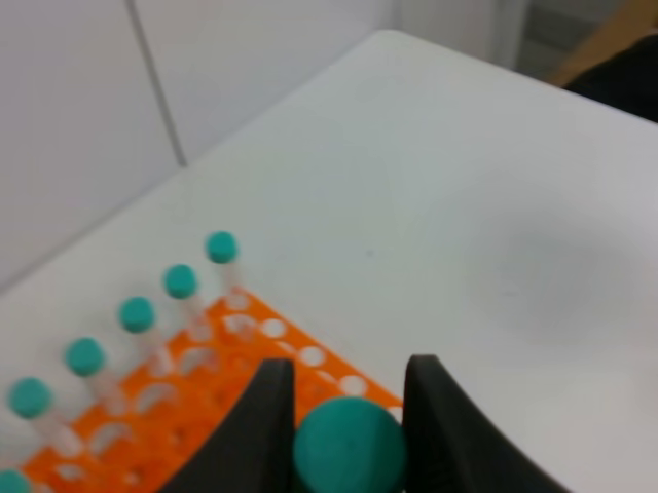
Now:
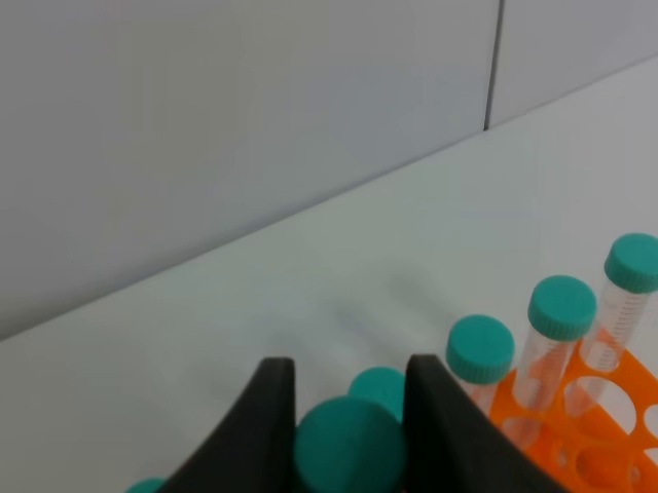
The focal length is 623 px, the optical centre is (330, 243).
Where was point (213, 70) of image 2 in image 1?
out of view
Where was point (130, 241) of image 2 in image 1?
out of view
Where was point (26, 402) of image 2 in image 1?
out of view
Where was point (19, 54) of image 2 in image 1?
out of view
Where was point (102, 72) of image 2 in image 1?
out of view
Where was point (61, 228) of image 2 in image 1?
out of view
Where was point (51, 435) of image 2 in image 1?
out of view
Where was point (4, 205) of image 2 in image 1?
out of view
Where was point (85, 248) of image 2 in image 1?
out of view
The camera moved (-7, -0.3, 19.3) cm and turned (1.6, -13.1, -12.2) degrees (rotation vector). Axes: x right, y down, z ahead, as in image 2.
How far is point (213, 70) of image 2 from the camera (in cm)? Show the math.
Match in image 1: out of view, so can't triangulate
Depth by eye ≈ 37.8 cm
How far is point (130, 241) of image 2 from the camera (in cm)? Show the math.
Match in image 1: out of view, so can't triangulate
Depth by eye ≈ 42.0 cm
